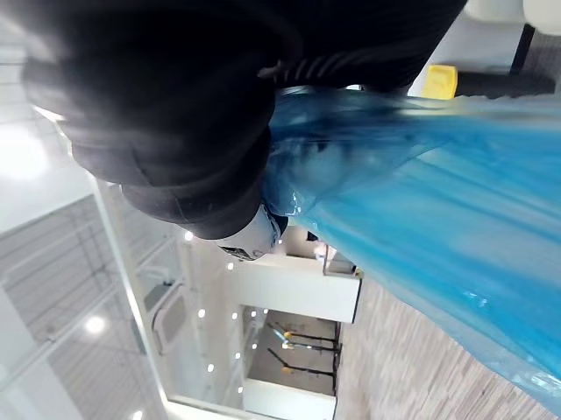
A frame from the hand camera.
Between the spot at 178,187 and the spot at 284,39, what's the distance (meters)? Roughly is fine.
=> Roughly 0.05 meters
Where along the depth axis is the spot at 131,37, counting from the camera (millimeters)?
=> Roughly 46 millimeters
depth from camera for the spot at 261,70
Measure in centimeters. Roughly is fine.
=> Roughly 6 centimeters
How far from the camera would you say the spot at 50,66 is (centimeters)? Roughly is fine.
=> Roughly 5 centimeters
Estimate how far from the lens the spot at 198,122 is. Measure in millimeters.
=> Roughly 61 millimeters
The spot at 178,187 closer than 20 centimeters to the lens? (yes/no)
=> Yes
